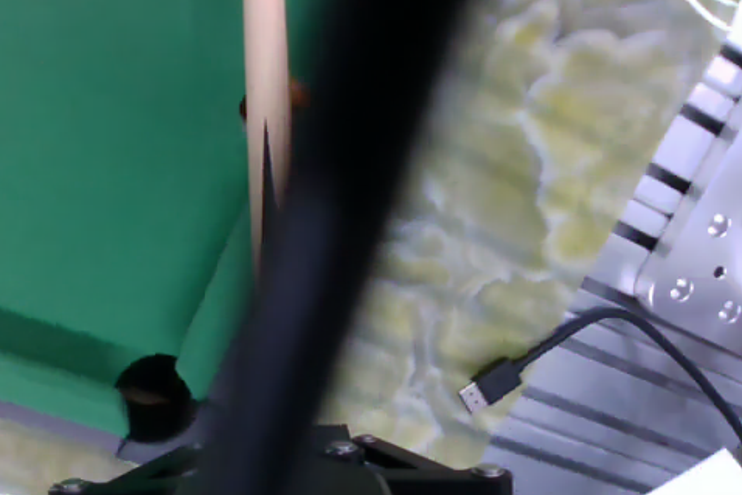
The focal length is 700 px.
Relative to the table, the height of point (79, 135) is 0.000 m.
